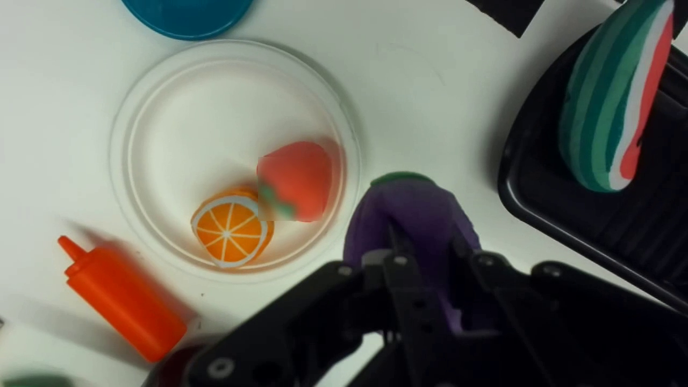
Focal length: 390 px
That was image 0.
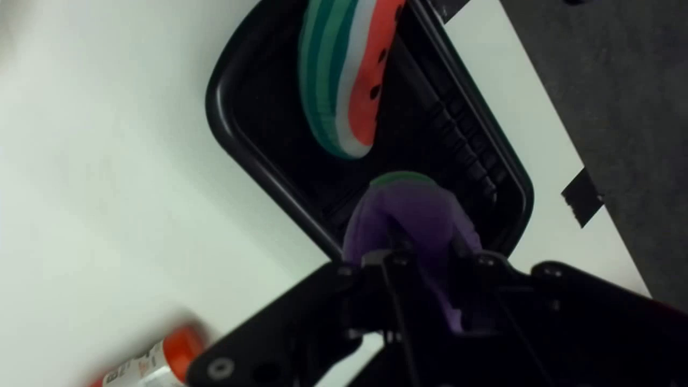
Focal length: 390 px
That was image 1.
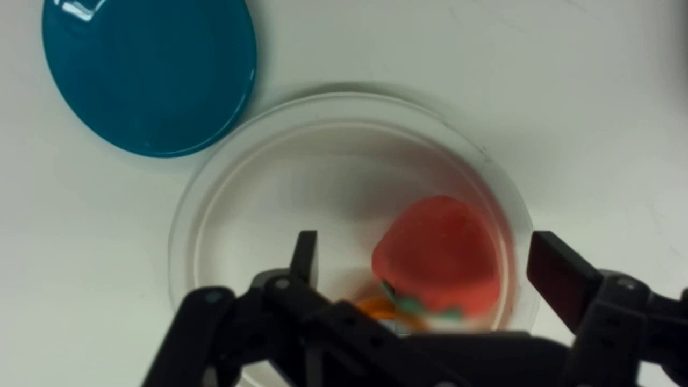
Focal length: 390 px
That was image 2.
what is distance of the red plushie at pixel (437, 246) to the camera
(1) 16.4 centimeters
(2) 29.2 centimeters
(1) 16.4 centimeters

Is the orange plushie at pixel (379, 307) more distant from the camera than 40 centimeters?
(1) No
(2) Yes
(1) No

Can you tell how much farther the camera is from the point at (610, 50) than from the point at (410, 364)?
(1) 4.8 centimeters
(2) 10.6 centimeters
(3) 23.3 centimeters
(2) 10.6 centimeters

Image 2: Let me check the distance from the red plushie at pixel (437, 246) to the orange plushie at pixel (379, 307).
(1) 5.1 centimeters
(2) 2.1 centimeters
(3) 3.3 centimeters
(1) 5.1 centimeters

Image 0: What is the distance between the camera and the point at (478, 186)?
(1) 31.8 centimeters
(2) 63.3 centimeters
(1) 31.8 centimeters

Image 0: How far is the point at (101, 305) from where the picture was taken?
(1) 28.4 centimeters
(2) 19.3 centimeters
(1) 28.4 centimeters

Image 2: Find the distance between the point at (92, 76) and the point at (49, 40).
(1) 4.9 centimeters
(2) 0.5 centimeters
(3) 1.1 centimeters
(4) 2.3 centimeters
(4) 2.3 centimeters

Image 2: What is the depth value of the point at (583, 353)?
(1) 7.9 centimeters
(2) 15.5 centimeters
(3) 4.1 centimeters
(1) 7.9 centimeters

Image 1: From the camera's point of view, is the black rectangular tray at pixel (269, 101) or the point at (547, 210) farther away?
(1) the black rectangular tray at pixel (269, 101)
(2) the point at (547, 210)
(2) the point at (547, 210)

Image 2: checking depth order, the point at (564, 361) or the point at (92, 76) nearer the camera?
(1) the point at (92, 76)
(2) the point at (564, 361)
(2) the point at (564, 361)

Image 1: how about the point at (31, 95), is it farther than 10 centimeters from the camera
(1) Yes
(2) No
(1) Yes

